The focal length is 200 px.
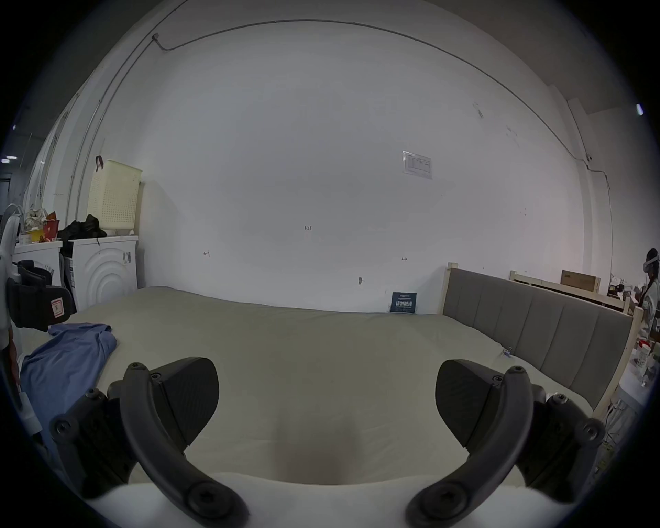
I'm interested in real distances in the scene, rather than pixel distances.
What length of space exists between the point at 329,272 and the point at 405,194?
2.261ft

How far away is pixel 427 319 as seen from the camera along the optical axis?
1.012m

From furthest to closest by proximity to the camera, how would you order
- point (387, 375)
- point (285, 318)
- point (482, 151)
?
1. point (482, 151)
2. point (285, 318)
3. point (387, 375)

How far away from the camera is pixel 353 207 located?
111.9cm

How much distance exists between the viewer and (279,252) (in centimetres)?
111.5

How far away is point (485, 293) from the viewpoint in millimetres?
772

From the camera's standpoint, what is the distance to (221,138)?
996mm

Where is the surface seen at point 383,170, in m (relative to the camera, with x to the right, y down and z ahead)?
(0.332, -0.589, 1.106)

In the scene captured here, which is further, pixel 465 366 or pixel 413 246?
pixel 413 246

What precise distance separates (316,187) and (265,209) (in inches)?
12.86

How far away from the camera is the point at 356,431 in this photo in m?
0.311

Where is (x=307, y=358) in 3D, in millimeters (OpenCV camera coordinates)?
(-74, 309, 591)

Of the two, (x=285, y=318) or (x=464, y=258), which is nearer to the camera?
(x=285, y=318)

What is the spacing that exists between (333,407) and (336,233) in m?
0.906

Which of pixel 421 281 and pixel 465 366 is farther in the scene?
pixel 421 281

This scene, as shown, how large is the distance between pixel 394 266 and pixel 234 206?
1.054 m

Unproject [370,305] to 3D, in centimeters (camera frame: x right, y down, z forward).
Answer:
(25.4, 25.7, 118.9)

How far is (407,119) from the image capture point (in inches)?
42.11

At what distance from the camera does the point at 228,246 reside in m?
1.089

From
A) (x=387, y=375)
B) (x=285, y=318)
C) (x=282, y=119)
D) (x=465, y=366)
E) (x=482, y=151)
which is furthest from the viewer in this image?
(x=482, y=151)

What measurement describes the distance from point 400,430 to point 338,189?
113.5 cm

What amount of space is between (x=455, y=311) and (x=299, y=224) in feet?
3.462

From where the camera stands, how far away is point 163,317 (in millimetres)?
655
